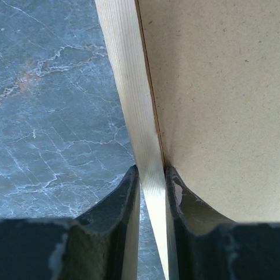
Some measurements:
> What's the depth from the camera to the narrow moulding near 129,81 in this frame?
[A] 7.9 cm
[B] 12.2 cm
B
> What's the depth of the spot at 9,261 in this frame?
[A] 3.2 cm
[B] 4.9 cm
A
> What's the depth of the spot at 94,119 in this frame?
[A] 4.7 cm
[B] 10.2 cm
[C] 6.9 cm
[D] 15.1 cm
D
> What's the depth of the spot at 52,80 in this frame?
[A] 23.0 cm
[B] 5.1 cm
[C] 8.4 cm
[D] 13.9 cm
D
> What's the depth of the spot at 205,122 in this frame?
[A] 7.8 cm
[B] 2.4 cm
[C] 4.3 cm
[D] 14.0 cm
D
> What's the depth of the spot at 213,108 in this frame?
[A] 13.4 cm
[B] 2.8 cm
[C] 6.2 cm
A
